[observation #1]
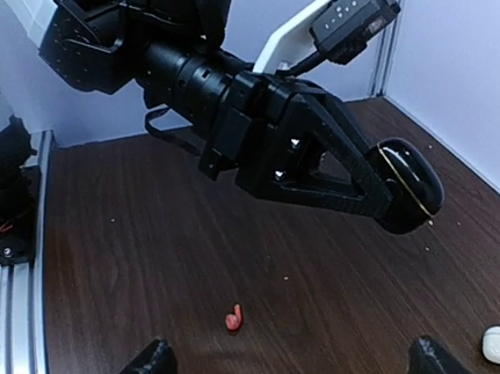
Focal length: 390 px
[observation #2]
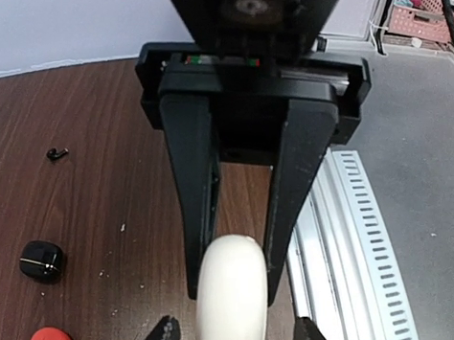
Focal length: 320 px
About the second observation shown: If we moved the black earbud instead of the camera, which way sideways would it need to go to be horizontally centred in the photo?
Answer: right
